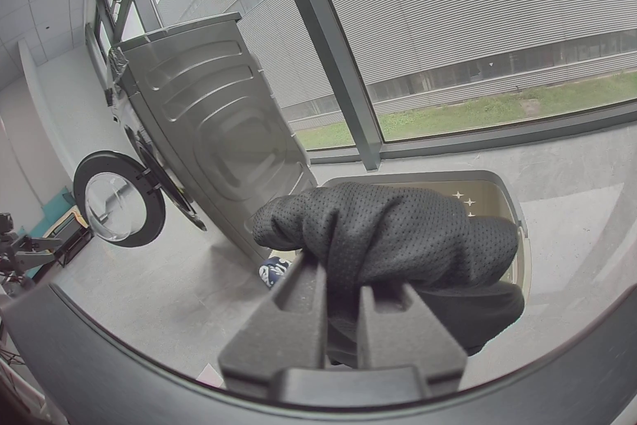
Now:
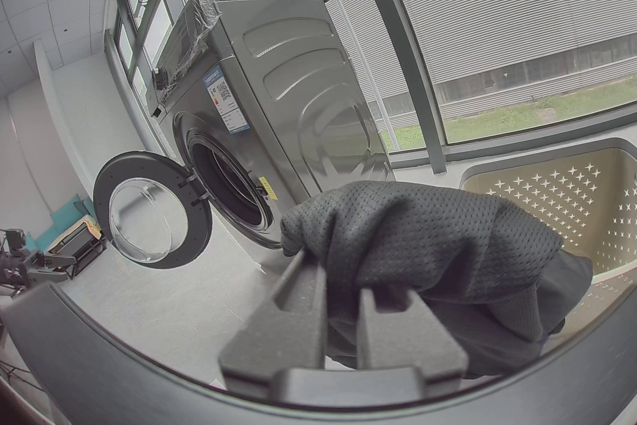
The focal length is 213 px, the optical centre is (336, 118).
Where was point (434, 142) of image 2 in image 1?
[362, 141]
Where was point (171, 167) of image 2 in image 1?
[130, 163]
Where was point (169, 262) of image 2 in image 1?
[134, 241]
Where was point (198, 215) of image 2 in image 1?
[153, 202]
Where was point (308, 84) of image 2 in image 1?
[206, 103]
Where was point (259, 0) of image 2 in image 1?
[163, 39]
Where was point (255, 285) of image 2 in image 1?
[205, 262]
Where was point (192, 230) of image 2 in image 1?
[150, 215]
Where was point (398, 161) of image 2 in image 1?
[338, 156]
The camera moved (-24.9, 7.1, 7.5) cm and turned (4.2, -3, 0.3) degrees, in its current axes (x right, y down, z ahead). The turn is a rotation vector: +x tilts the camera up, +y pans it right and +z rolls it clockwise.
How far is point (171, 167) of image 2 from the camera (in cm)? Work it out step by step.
Match in image 1: (130, 163)
Lens distortion: too large to triangulate
Depth ≈ 57.6 cm
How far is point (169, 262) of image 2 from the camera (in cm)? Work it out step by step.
Match in image 1: (134, 241)
Lens distortion: too large to triangulate
Depth ≈ 54.8 cm
